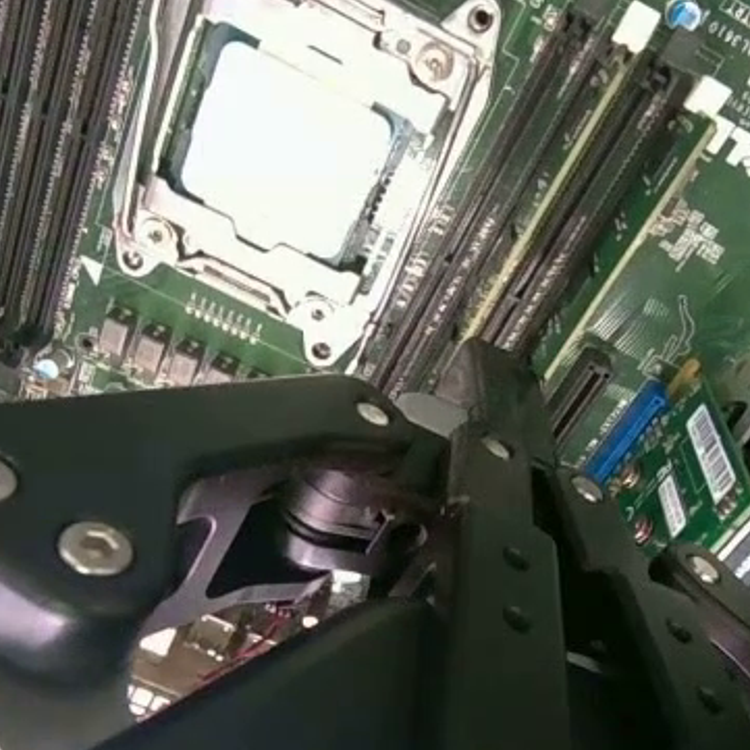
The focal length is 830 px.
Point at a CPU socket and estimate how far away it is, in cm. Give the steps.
Position in the image: (304, 117)
Endpoints: (134, 115), (436, 190)
Size in the image = sqrt((436 - 134)**2 + (190 - 115)**2) = 311 px
True size ~ 7.5 cm
Distance from the camera = focal length * true size / size in the image = 830 * 7.5 / 311 = 20.0 cm
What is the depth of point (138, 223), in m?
0.210
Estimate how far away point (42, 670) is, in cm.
6.8
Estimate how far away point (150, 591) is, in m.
0.071
